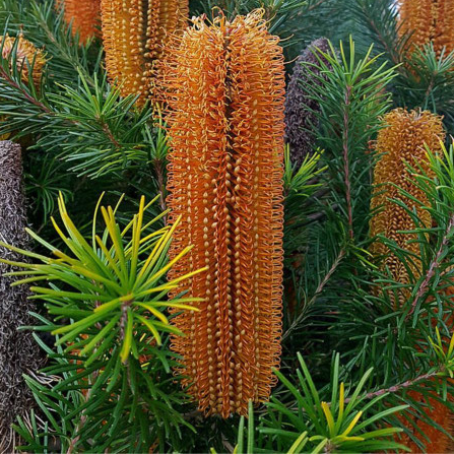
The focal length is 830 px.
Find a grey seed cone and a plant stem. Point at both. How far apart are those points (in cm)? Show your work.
Grey seed cone: pixel (303, 103), depth ≈ 54.6 cm
Plant stem: pixel (345, 160), depth ≈ 53.7 cm
Gap across the image ≈ 4.7 cm
Depth gap = 54.6 - 53.7 = 0.9 cm
Total distance = sqrt(gap across the image^2 + depth gap^2) = sqrt(4.7^2 + 0.9^2) = 4.8 cm
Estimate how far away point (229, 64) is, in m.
0.427
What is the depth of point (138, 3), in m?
0.526
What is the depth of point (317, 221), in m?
0.594
